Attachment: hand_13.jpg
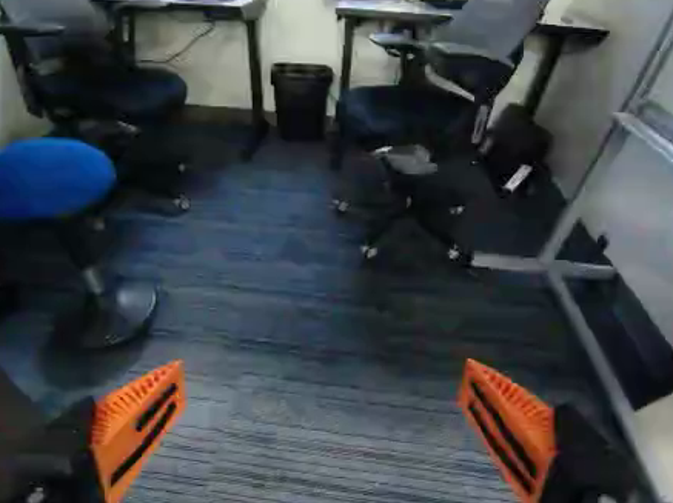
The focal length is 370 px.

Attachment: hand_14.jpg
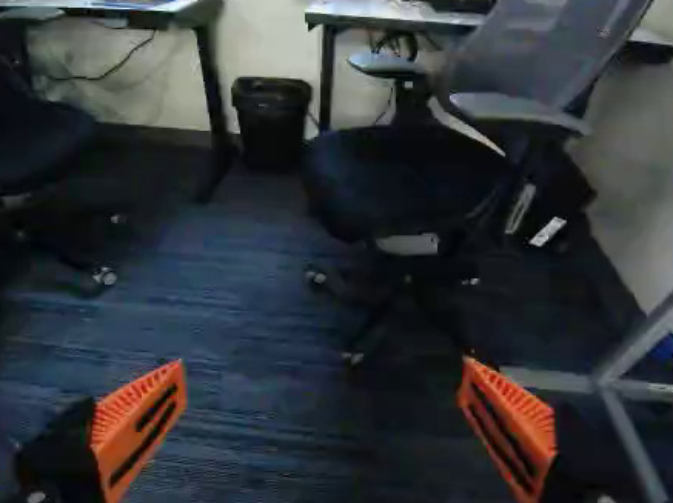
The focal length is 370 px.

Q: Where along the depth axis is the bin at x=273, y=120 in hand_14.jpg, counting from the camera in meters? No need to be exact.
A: ~1.8 m
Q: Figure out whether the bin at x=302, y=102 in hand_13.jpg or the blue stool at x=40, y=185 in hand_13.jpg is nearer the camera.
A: the blue stool
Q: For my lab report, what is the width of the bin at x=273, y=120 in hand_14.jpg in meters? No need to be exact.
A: ~0.3 m
